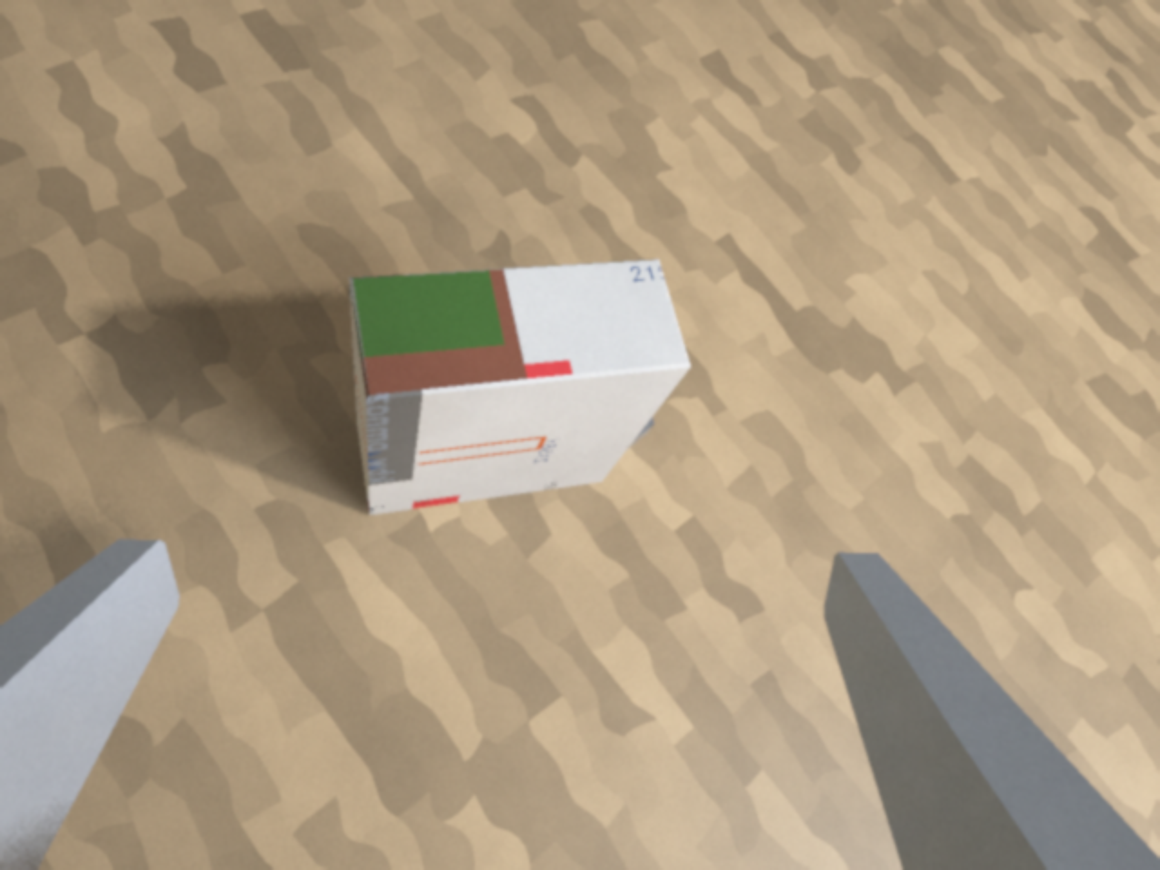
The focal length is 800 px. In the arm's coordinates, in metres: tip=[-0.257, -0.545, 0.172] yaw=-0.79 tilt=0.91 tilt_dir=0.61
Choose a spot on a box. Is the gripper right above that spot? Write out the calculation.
Box: at (506, 377)
Where the gripper would land if lowered straight down: (437, 677)
Gap right in the image ≈ 0.005 m
Gap up in the image ≈ 0.058 m
Image right, in the arm's axes = (cos(yaw), sin(yaw)) = (cos(-0.79), sin(-0.79)) = (0.704, -0.710)
Image up, in the arm's axes = (-sin(yaw), cos(yaw)) = (0.710, 0.704)
Move = gap right × image right + gap up × image up = 0.005 × (0.704, -0.710) + 0.058 × (0.710, 0.704) = (0.045, 0.037) m
New position = tip + move = (-0.257, -0.545) + (0.045, 0.037) = (-0.212, -0.508) m
Distance to move = √(0.045² + 0.037²) = 0.058 m
Lined up (within 0.02 m)? 0.058 ≥ 0.02, so no
